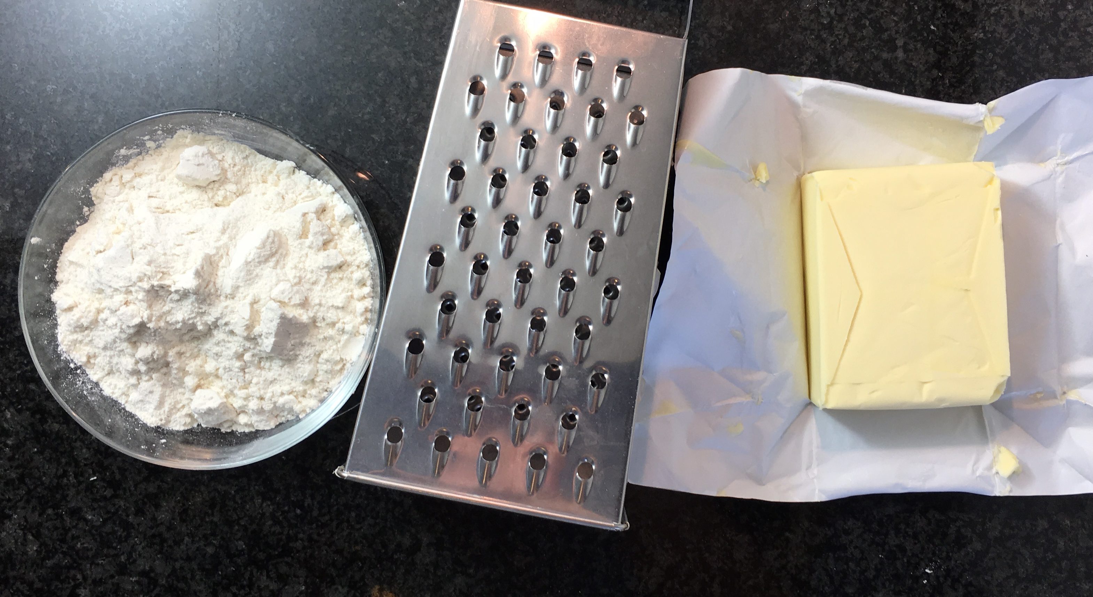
Question: please estimate depth for the glass bowl @ x=78, y=379
[cm] A rough figure will do.
Answer: 28 cm.

Question: I need the actual distance from the flour in bowl @ x=214, y=287 to the butter block @ x=904, y=287, not the on-screen one. [cm] A rough figure will do.
Answer: 27 cm.

Question: Where along the depth axis is the butter block @ x=904, y=287, counting from the camera in cm? A rough figure will do.
Answer: 27 cm.

